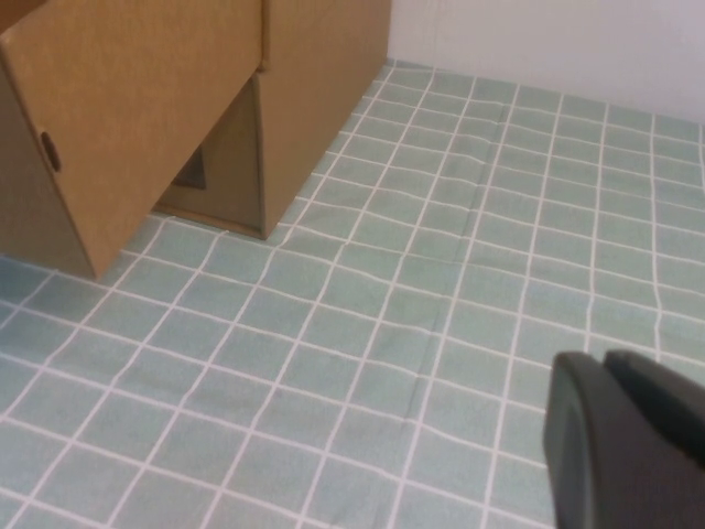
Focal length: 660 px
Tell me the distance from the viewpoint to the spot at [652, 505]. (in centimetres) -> 6.8 cm.
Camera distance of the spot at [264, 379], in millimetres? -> 442 mm.
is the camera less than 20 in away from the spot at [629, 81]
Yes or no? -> No.
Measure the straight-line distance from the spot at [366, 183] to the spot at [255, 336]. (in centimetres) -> 21.7 cm.
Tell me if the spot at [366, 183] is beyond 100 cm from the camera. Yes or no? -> No.
